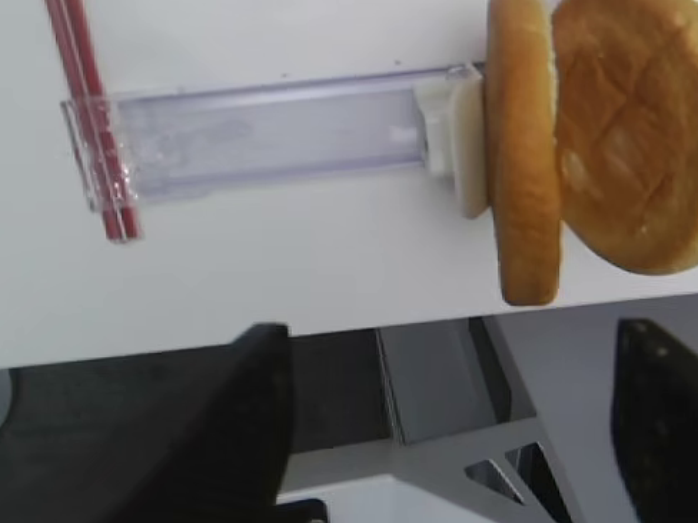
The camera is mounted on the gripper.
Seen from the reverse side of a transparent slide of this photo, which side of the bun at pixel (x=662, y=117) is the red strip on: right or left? Right.
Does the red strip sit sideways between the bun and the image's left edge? Yes.
